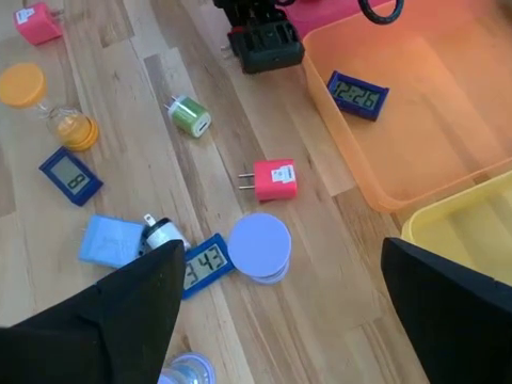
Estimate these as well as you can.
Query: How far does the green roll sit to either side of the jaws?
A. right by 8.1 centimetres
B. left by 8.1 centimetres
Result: B
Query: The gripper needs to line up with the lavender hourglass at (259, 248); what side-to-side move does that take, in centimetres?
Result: left by 0.9 centimetres
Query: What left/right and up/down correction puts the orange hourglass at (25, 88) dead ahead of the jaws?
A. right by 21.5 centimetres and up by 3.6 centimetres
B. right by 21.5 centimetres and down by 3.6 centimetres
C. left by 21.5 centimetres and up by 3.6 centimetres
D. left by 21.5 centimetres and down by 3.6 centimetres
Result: C
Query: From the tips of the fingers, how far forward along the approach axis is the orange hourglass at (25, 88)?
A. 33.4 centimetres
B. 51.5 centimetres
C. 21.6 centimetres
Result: C
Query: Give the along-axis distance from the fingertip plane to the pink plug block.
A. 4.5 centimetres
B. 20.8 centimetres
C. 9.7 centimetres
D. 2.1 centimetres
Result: B
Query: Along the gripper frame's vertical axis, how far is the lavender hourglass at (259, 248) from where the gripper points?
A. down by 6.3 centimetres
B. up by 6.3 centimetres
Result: A
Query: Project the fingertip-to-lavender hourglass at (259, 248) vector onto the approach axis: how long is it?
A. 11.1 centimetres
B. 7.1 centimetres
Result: A
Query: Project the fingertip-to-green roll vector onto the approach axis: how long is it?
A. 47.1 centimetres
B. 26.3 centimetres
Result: B
